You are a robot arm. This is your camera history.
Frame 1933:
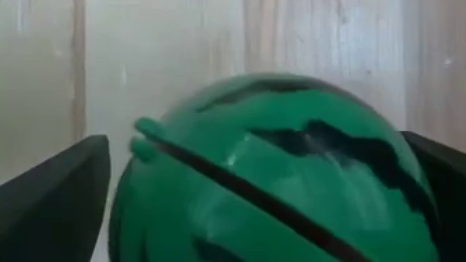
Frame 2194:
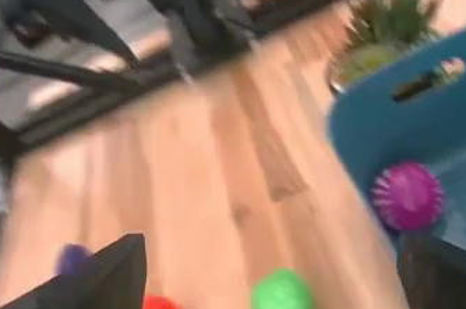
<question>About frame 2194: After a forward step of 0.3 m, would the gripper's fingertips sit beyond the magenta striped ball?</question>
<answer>yes</answer>
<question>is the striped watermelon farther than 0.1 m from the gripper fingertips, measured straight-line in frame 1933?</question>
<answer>no</answer>
